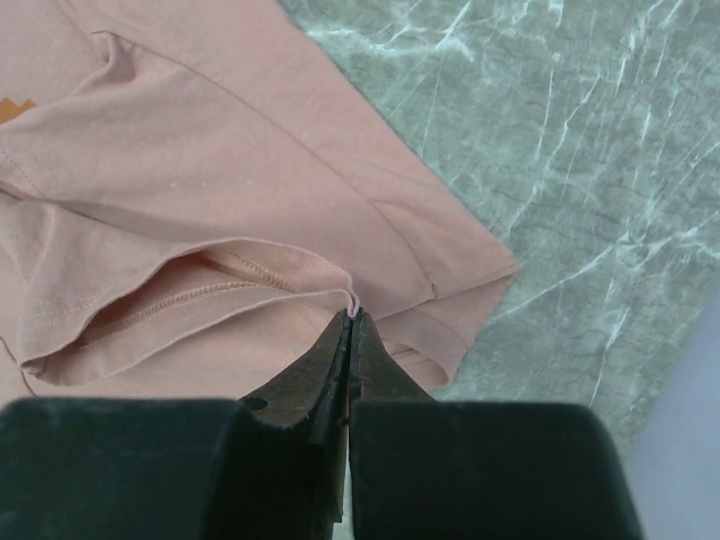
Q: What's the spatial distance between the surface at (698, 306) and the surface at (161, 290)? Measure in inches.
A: About 13.9 inches, straight-line.
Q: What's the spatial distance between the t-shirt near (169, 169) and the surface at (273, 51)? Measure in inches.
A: About 3.3 inches, straight-line.
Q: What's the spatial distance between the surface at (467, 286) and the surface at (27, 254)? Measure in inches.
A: About 9.1 inches, straight-line.
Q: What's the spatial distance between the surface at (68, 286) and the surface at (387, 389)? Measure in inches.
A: About 7.7 inches, straight-line.
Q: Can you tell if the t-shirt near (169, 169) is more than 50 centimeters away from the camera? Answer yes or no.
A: No
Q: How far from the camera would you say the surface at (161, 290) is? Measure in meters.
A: Around 0.216 meters.
